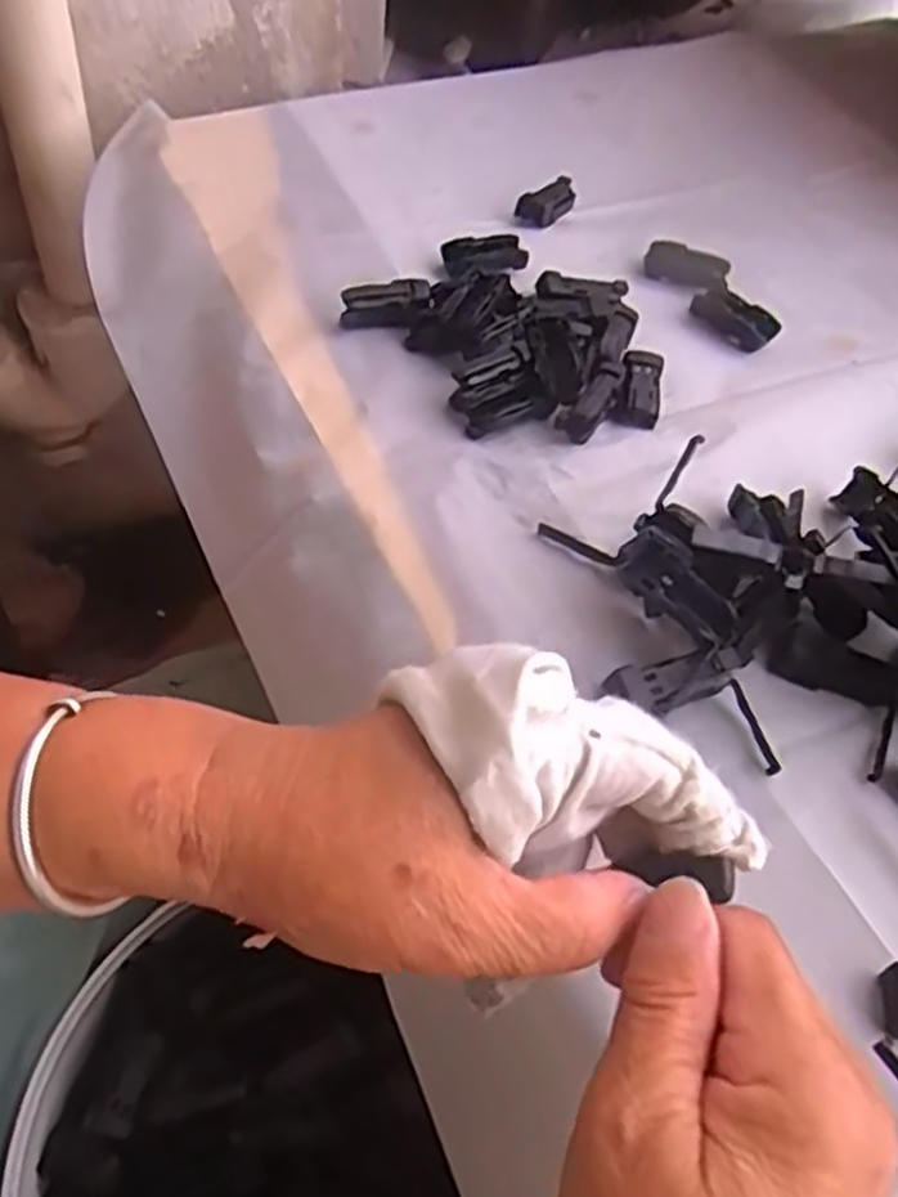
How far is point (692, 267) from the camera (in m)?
0.53
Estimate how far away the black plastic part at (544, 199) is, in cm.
56.0
